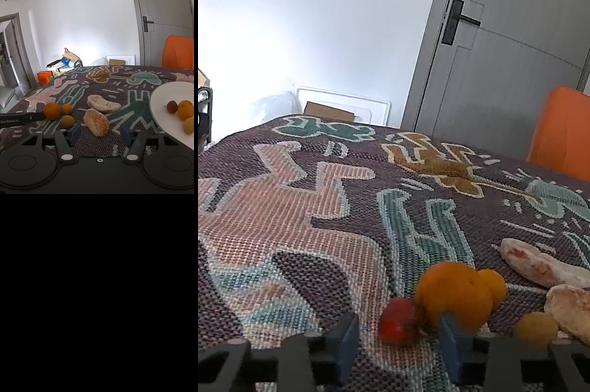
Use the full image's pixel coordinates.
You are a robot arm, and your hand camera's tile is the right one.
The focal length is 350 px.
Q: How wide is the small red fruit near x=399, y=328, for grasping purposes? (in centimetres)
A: Looks like 2cm.
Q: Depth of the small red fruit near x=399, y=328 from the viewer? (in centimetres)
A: Roughly 16cm.
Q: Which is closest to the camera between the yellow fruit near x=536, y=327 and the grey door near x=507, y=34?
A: The yellow fruit is closer.
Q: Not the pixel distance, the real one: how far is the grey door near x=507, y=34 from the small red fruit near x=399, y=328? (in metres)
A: Just about 1.69m.
